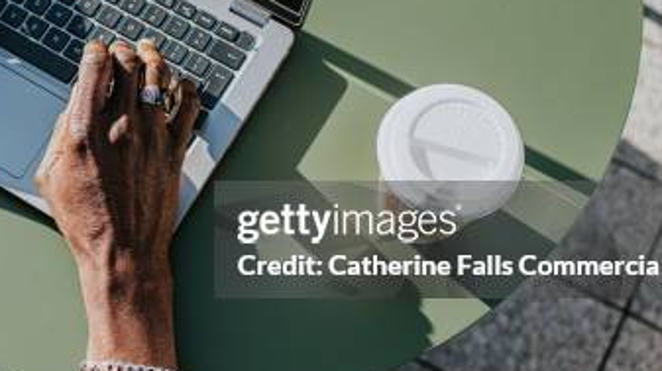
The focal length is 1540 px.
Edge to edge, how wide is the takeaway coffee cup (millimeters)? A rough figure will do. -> Approximately 96 mm.
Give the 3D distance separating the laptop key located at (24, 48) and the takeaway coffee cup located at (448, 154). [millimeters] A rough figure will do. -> Approximately 319 mm.
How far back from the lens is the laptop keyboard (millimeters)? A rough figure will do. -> Approximately 1149 mm.
